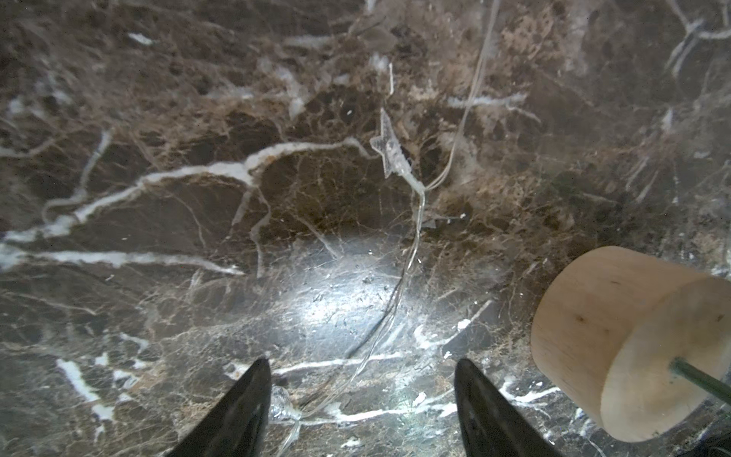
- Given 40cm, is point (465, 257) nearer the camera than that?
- Yes.
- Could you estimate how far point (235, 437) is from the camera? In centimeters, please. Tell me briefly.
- The camera sees point (235, 437) at a depth of 6.9cm.
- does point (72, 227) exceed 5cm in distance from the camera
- Yes.
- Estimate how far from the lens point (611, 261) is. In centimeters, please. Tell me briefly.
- The depth of point (611, 261) is 16.7cm.
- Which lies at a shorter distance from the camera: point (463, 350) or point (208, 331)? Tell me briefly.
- Between point (463, 350) and point (208, 331), the one more in the foreground is point (208, 331).
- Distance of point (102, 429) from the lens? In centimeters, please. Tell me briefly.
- Point (102, 429) lies at roughly 13.3cm from the camera.
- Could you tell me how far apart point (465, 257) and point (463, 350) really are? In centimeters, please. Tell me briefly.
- Taking depth into account, point (465, 257) and point (463, 350) are 6.5cm apart.
